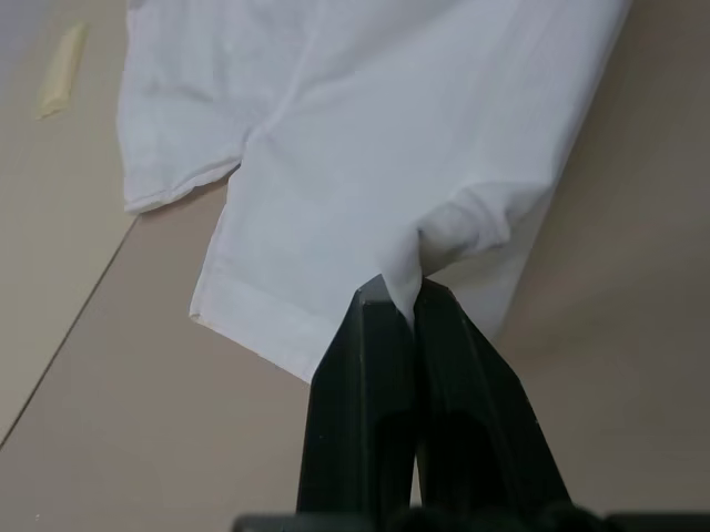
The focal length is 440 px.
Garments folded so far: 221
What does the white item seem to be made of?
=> It seems to be made of woven fabric.
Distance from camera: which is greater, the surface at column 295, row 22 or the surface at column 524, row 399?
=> the surface at column 295, row 22
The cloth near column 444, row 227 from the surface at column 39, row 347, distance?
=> 34 cm
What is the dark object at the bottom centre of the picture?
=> It is the robot's black two-fingered gripper.
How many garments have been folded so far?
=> 221 garments
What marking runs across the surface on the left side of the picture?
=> A thin, dark straight line
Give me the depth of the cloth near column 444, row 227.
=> 8 cm
